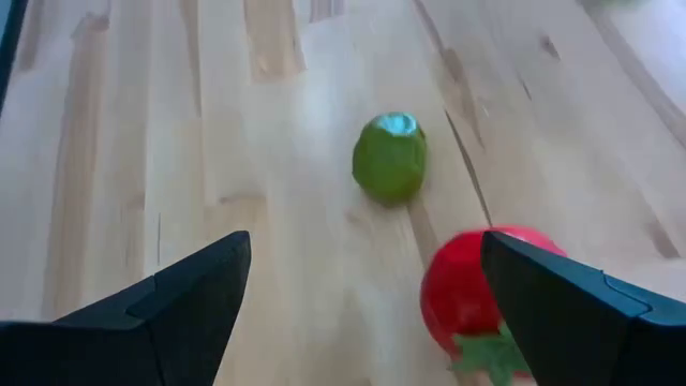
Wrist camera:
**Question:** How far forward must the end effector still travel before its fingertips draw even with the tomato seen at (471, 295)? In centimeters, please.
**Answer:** 2.1

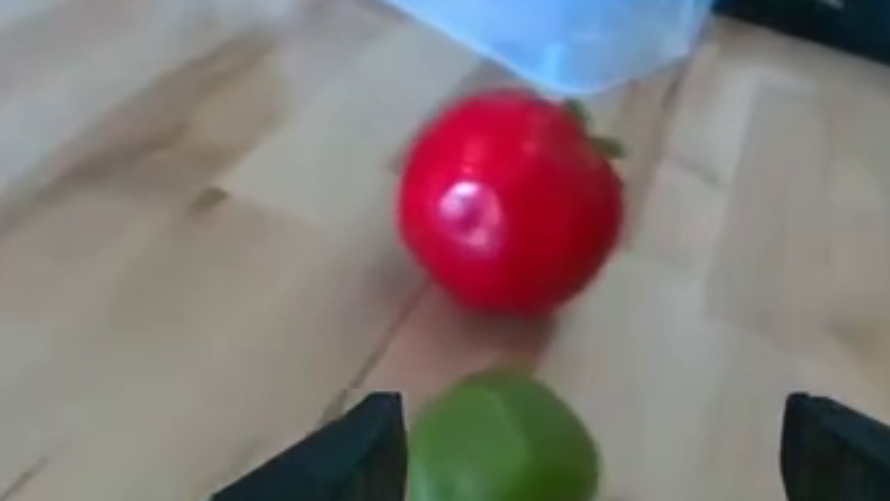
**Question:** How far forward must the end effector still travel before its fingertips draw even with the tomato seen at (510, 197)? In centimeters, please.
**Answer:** 13.3

